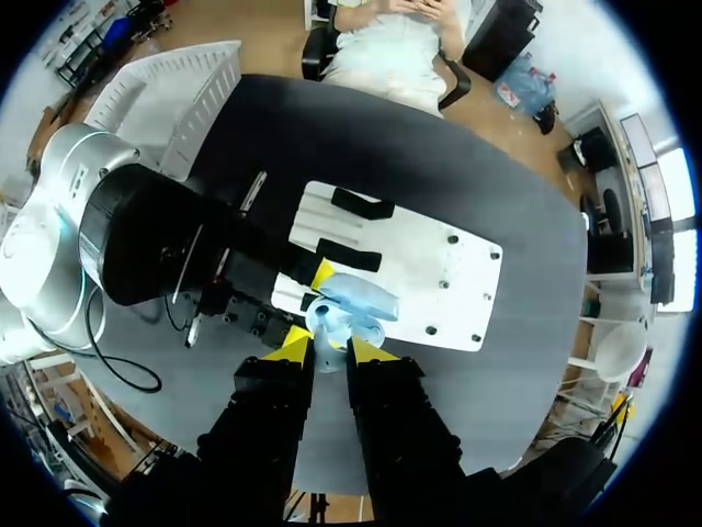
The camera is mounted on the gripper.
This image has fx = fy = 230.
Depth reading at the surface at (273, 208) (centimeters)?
Roughly 27.3 cm.

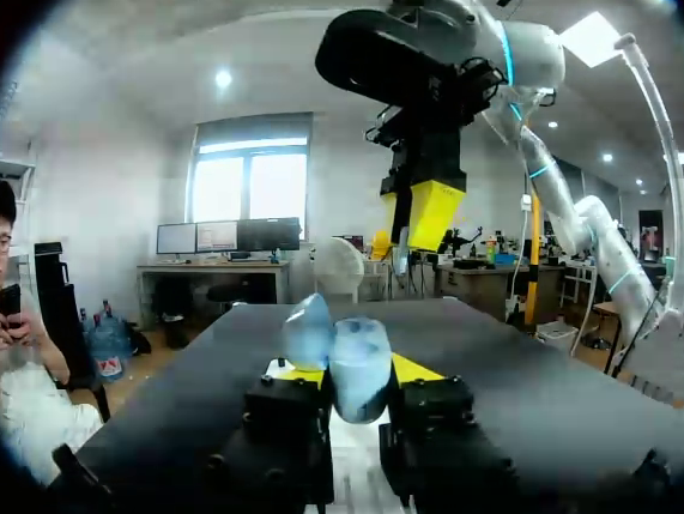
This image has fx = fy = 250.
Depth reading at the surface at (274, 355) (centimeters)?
Roughly 38.9 cm.

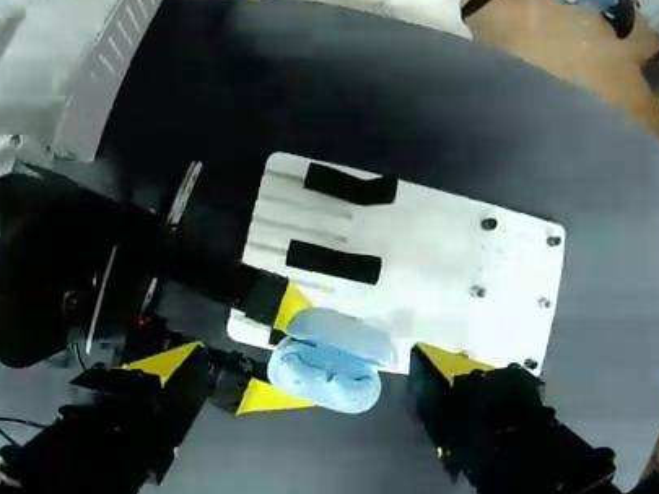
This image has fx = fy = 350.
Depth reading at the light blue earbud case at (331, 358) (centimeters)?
Roughly 14.0 cm.

